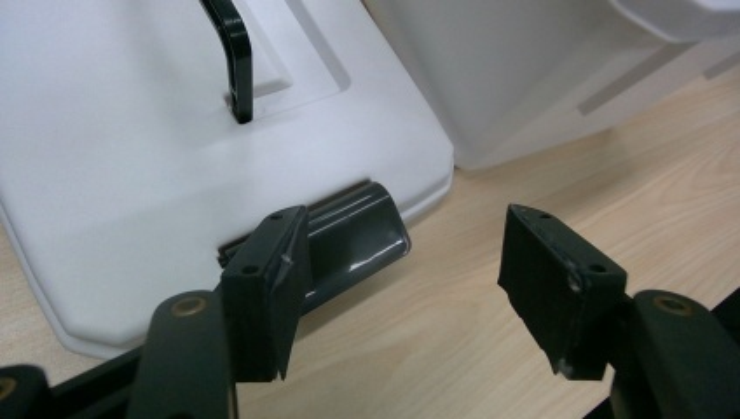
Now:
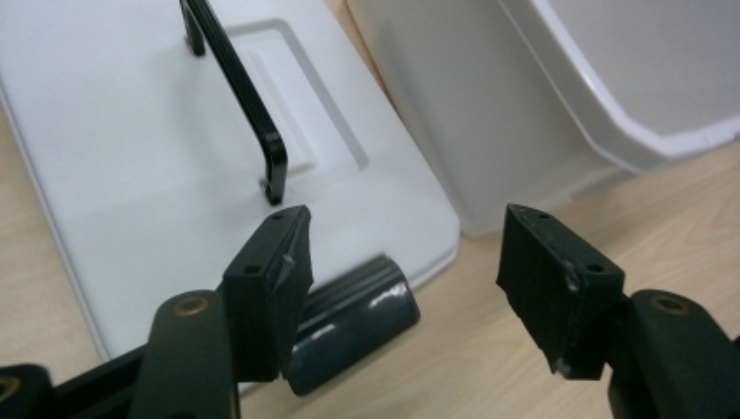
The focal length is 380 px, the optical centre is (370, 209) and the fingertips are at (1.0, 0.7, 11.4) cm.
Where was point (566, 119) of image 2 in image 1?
out of view
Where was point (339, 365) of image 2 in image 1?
[320, 299]
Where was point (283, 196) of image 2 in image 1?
[253, 114]
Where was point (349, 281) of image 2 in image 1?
[331, 206]
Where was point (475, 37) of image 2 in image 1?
out of view
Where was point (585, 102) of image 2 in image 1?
out of view
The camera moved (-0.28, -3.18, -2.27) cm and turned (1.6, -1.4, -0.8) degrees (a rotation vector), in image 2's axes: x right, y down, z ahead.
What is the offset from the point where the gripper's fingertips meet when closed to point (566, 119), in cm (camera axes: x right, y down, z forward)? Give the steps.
In image 1: out of view, so can't triangulate
Estimated depth ≈ 14.3 cm
Right of the camera = (x - centre x) * depth / focal length = (566 - 370) * 14.3 / 380 = 7.4 cm
Down from the camera = (y - centre y) * depth / focal length = (119 - 209) * 14.3 / 380 = -3.4 cm
From the fingertips = (right, down, depth) - fingertips = (7.4, -3.4, 14.3) - (1.0, 0.7, 11.4) = (6.4, -4.1, 2.9) cm
Between the fingers? no
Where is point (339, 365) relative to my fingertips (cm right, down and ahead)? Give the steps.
In image 1: (320, 299)
Lens distortion: small
Without the rotation = (320, 299) rotated by (-1.6, 1.4, 0.8) degrees = (328, 309)
Shift in y = 309 - 365 = -56 px
Pixels from centre = 309 - 209 = 100 px
Depth = (focal length * move down - pixels from centre * move ahead) / shift = (380 * (-3.18) - 100 * (-2.27)) / (-56) = (-1208.4 - (-227)) / (-56) = -981.4 / (-56) = 17.5 cm
Right of the camera = (x - centre x) * depth / focal length = (339 - 370) * 17.5 / 380 = -1.4 cm
Down from the camera = (y - centre y) * depth / focal length = (365 - 209) * 17.5 / 380 = 7.2 cm
From the fingertips = (right, down, depth) - fingertips = (-1.4, 7.2, 17.5) - (1.0, 0.7, 11.4) = (-2.4, 6.5, 6.1) cm
Between the fingers? no
